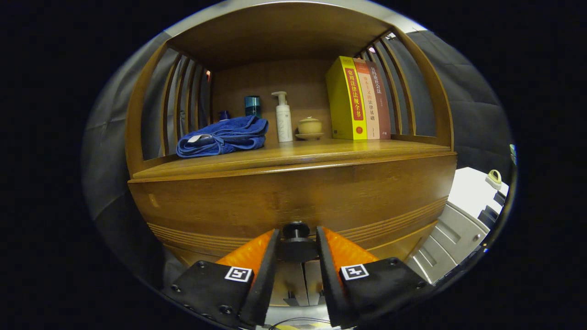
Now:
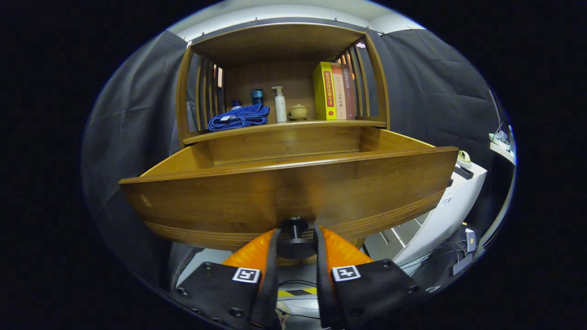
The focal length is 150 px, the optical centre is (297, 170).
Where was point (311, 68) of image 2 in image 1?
[324, 69]
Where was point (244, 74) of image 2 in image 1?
[237, 77]
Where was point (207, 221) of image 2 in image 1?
moved
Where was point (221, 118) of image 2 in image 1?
[189, 138]
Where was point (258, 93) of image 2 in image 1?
[254, 101]
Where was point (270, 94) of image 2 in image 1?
[270, 102]
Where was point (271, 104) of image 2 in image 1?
[271, 117]
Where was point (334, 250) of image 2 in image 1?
on the gripper
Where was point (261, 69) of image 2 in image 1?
[258, 70]
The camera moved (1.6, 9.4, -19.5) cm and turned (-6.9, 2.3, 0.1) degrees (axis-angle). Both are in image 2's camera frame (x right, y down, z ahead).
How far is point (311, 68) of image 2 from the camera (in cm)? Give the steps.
Same point in image 1: (324, 69)
Lens distortion: too large to triangulate
Depth ≈ 59.4 cm
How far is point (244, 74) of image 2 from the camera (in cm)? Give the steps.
Same point in image 1: (237, 77)
Lens distortion: too large to triangulate
Depth ≈ 57.2 cm
